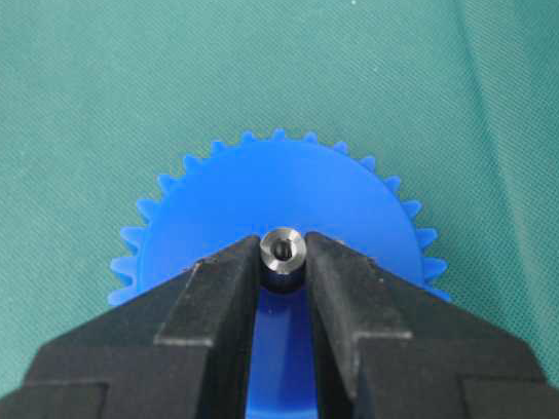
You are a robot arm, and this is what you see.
Input: In terms of depth, which comes first from the camera: the spot at (463,177) or the shaft at pixel (283,252)?
Output: The shaft at pixel (283,252)
Input: Tell me the distance from the viewpoint to the gear at pixel (276,199). Give it in centimeters.
Output: Roughly 16.1 centimeters
Input: At what distance from the camera does the spot at (543,282) appear, in centimeters?
Output: Roughly 19.4 centimeters
Input: What is the distance between the spot at (121,173) and the gear at pixel (276,199), measured point to point, in centimeters?
Output: Roughly 6.1 centimeters
Input: Q: distance between the shaft at pixel (283,252) and the spot at (467,198), in centimeters?
Output: Roughly 6.6 centimeters
Input: Tell me if the spot at (467,198) is nearer to the camera than 29 centimeters.
Output: Yes
